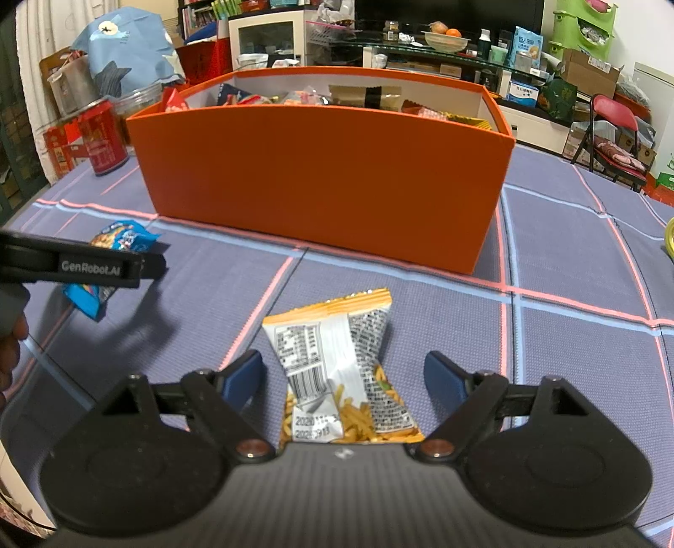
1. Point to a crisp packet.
column 337, row 371
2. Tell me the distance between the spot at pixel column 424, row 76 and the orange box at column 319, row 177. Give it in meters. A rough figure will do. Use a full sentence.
A string stretched from the spot at pixel column 424, row 76 to the orange box at column 319, row 177 would measure 0.18 meters.
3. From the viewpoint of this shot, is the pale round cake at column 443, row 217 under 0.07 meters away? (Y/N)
I can't find the pale round cake in this picture.
